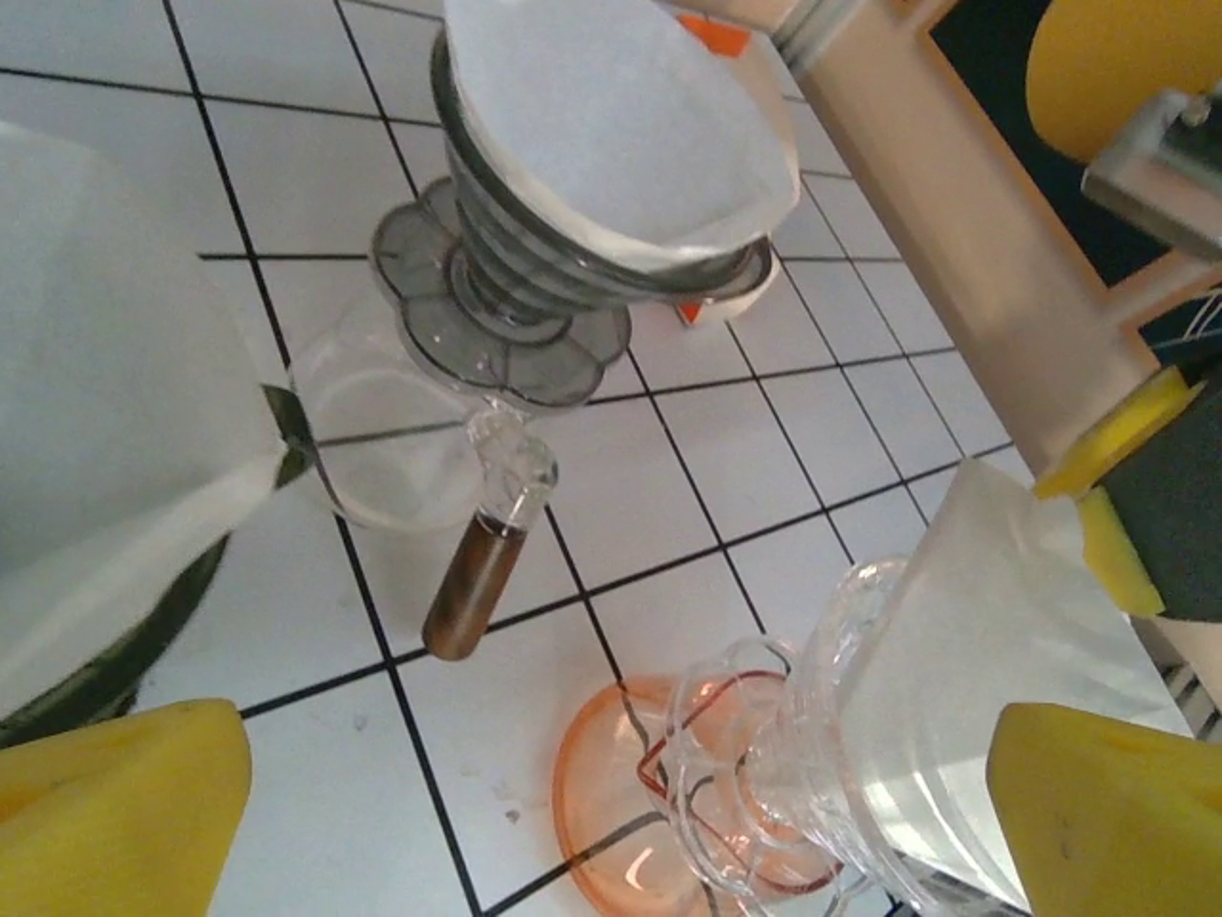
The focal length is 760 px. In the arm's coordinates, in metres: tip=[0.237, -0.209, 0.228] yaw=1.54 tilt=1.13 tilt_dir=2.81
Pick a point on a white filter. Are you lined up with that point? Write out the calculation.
White filter: at (621, 132)
Spot straight below the gripper: (267, 872)
Gap right in the picture ≈ 0.022 m
Gap up in the picture ≈ 0.187 m
Picture right, in the arm's axes = (cos(yaw), sin(yaw)) = (cos(1.54), sin(1.54)) = (0.031, 1.000)
Picture up, in the arm's axes = (-sin(yaw), cos(yaw)) = (-1.000, 0.031)
Move = gap right × picture right + gap up × picture up = 0.022 × (0.031, 1.000) + 0.187 × (-1.000, 0.031) = (-0.186, 0.028) m
New position = tip + move = (0.237, -0.209) + (-0.186, 0.028) = (0.051, -0.181) m
Distance to move = √((-0.186)² + 0.028²) = 0.188 m
Lined up (within 0.02 m)? 0.188 ≥ 0.02, so no
